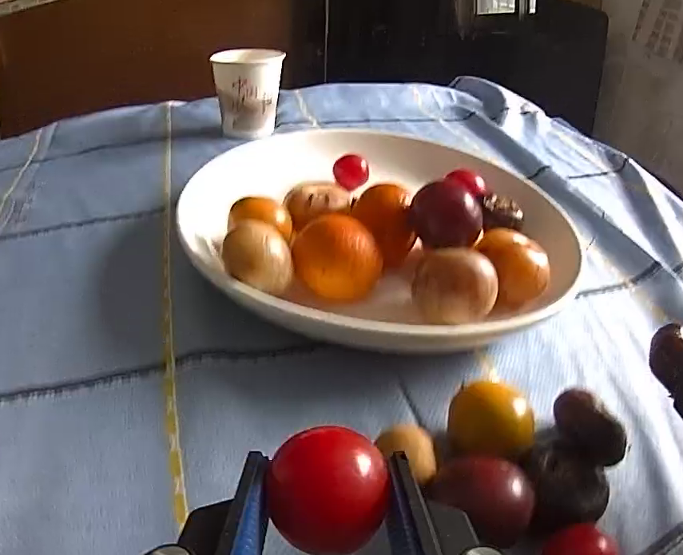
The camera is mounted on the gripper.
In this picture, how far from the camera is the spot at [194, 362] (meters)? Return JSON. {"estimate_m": 0.228}
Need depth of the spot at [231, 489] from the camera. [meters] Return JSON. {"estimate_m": 0.176}
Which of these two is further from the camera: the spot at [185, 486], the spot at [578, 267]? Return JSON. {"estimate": "spot at [578, 267]"}
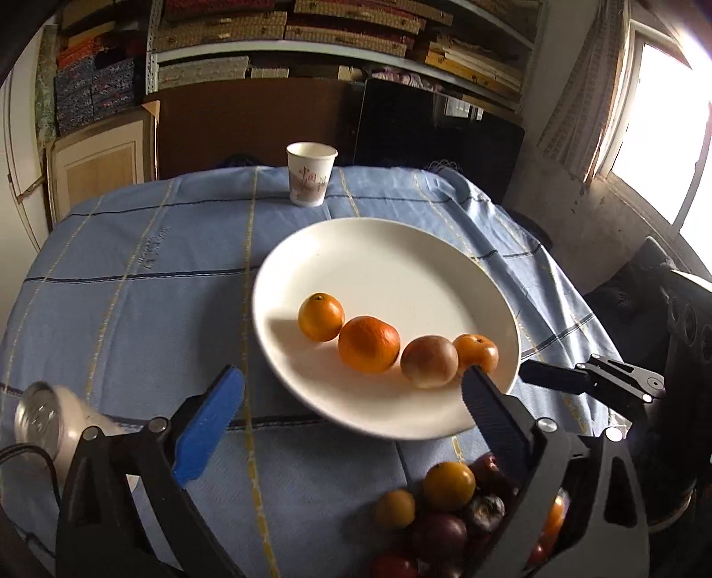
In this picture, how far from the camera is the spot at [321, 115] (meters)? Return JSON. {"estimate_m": 0.972}
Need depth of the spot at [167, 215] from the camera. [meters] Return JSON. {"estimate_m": 0.325}
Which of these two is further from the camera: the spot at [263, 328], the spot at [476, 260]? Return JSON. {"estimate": "spot at [476, 260]"}
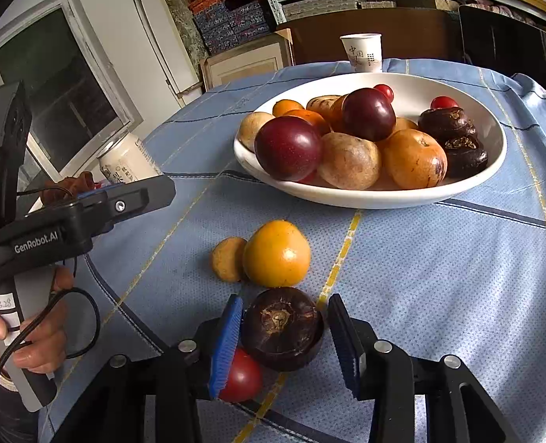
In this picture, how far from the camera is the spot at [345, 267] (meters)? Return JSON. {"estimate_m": 0.136}
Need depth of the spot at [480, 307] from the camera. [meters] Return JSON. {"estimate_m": 0.087}
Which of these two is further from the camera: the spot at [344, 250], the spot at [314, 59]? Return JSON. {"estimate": "spot at [314, 59]"}
